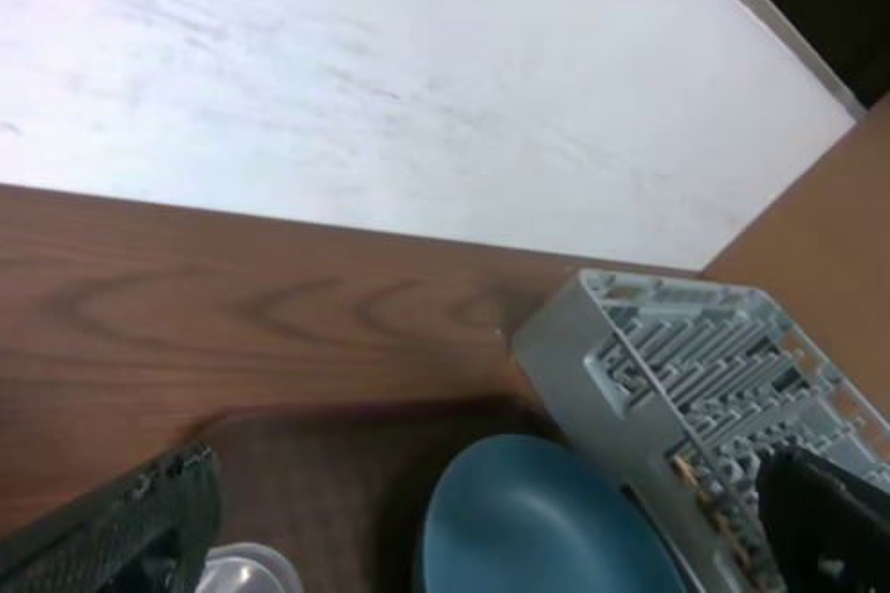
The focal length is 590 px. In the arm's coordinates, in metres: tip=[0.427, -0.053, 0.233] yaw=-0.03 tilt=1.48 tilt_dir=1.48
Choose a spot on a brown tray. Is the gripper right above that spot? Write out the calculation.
Brown tray: pixel (332, 473)
Going straight down, the gripper lands: below the picture
Error right in the picture ≈ 0.041 m
Error up in the picture ≈ 0.173 m
Picture right, in the arm's axes = (cos(yaw), sin(yaw)) = (cos(-0.03), sin(-0.03)) = (1.000, -0.030)
Picture up, in the arm's axes = (-sin(yaw), cos(yaw)) = (0.030, 1.000)
Move = error right · picture right + error up · picture up = 0.041 · (1.000, -0.030) + 0.173 · (0.030, 1.000) = (0.046, 0.172) m
Target = tip + move = (0.427, -0.053) + (0.046, 0.172) = (0.473, 0.119) m
Distance to move = √(0.046² + 0.172²) = 0.178 m
Lined up (within 0.02 m)? 0.178 ≥ 0.02, so no
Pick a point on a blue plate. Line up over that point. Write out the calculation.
Blue plate: pixel (532, 529)
Going straight down, the gripper lands: below the picture
Error right in the picture ≈ 0.186 m
Error up in the picture ≈ 0.183 m
Picture right, in the arm's axes = (cos(yaw), sin(yaw)) = (cos(-0.03), sin(-0.03)) = (1.000, -0.030)
Picture up, in the arm's axes = (-sin(yaw), cos(yaw)) = (0.030, 1.000)
Move = error right · picture right + error up · picture up = 0.186 · (1.000, -0.030) + 0.183 · (0.030, 1.000) = (0.191, 0.177) m
Target = tip + move = (0.427, -0.053) + (0.191, 0.177) = (0.618, 0.124) m
Distance to move = √(0.191² + 0.177²) = 0.260 m
Lined up before the move (within 0.02 m)? 0.260 ≥ 0.02, so no
